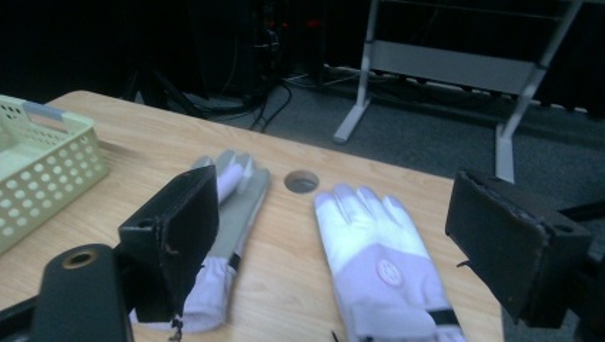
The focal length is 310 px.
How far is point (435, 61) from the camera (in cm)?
145.2
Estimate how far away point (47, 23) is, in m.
1.015
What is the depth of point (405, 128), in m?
1.639
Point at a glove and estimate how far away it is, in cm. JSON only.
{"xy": [394, 304], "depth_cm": 27.3}
